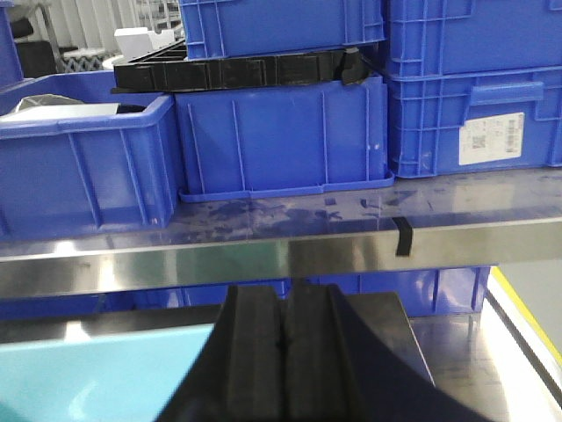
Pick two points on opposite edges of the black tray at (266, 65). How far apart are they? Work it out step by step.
Actual size ≈ 36.9 cm
Edge pixels: (114, 67), (364, 64)
Size in pixels = √((364 - 114)² + (67 - 64)²) = 250 px
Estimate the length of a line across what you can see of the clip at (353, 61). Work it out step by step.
Actual size ≈ 4.9 cm
Edge pixels: (352, 49), (356, 83)
Size in pixels = √((356 - 352)² + (83 - 49)²) = 34 px
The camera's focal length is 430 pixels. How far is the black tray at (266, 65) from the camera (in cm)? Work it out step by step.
Depth = focal length · actual size / size in pixels = 430 · 36.9 / 250 = 63.5 cm
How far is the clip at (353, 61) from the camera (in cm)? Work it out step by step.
Depth = focal length · actual size / size in pixels = 430 · 4.9 / 34 = 62.0 cm
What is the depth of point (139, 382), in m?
0.426
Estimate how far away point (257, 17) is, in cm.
63.3
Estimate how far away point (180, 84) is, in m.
0.643
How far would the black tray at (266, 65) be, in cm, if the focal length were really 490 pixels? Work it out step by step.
Depth = focal length · actual size / size in pixels = 490 · 36.9 / 250 = 72.3 cm
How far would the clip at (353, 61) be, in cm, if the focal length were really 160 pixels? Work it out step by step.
Depth = focal length · actual size / size in pixels = 160 · 4.9 / 34 = 23.1 cm
